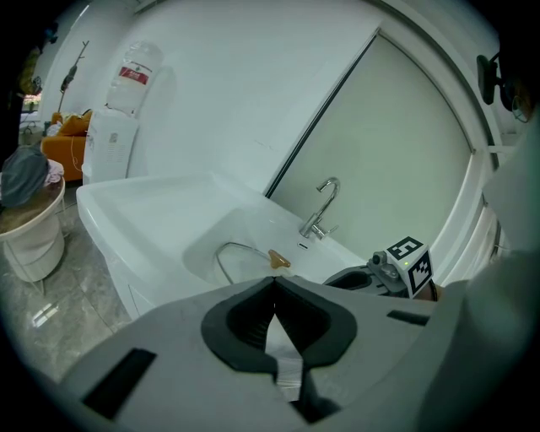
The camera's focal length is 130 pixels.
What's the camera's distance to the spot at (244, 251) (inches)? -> 17.1 inches
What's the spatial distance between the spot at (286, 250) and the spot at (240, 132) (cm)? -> 55.1 centimeters
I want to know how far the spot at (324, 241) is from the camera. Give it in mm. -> 601 millimeters
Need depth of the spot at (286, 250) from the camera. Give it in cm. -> 50.3 centimeters
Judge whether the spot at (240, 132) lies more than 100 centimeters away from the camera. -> No
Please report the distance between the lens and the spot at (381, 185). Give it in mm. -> 632 millimeters
